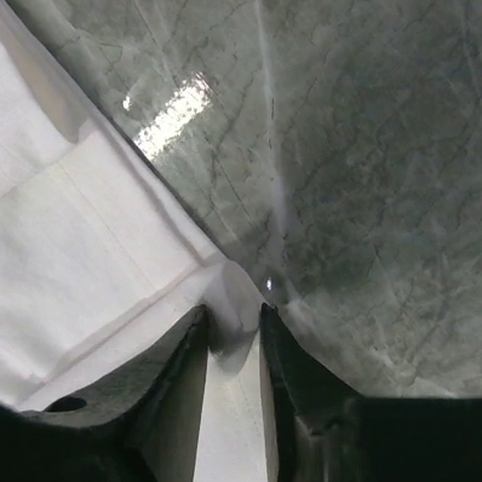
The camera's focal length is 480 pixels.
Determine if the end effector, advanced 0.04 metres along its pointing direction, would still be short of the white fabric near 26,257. no
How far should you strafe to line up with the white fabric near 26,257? left 7.2 centimetres
